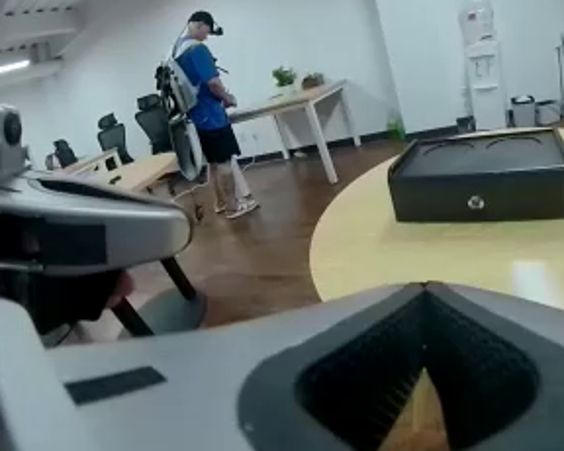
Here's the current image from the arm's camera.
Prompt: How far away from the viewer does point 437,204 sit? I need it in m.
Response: 0.343 metres

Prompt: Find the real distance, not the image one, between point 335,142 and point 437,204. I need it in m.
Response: 3.006 metres

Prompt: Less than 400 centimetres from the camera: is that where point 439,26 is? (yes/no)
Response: Yes

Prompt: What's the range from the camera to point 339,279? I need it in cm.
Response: 35.8 centimetres

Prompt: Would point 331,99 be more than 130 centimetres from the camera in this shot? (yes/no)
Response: Yes

